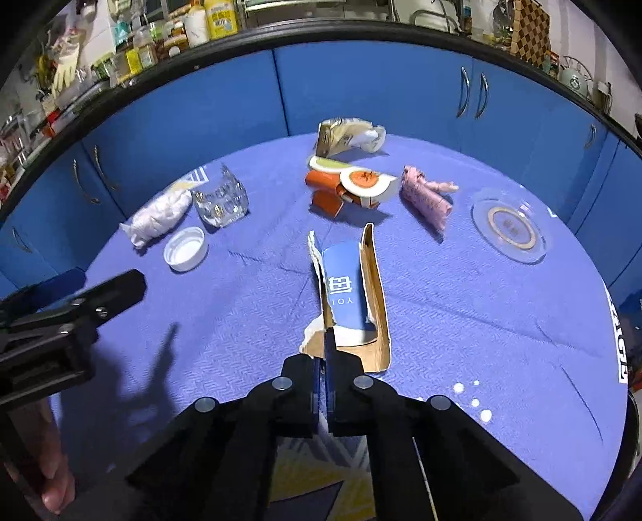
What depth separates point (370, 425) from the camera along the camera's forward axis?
6.3 cm

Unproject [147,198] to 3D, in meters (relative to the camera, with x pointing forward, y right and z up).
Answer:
(0.371, -0.332, 0.141)

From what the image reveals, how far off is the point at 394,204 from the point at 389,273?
7.6 centimetres

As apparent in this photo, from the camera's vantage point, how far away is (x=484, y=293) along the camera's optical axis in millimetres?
142

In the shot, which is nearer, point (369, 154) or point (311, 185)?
point (311, 185)

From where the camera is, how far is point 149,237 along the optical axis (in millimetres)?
197

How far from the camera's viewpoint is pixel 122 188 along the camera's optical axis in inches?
13.16

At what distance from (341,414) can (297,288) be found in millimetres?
100

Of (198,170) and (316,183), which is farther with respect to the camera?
(198,170)

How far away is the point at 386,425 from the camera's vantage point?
0.057 m

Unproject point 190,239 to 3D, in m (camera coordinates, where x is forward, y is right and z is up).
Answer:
(0.190, -0.112, 0.027)

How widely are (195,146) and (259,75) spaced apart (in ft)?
0.511

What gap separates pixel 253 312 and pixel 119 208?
451mm

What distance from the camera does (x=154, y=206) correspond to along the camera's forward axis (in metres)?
0.198

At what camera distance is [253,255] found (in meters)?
0.180

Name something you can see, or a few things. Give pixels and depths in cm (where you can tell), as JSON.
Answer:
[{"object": "orange box", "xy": [345, 188], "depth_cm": 17.2}, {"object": "pink wrapper", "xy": [427, 198], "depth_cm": 16.7}, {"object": "clear dish", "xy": [510, 225]}]

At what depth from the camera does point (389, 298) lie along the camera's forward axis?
149mm
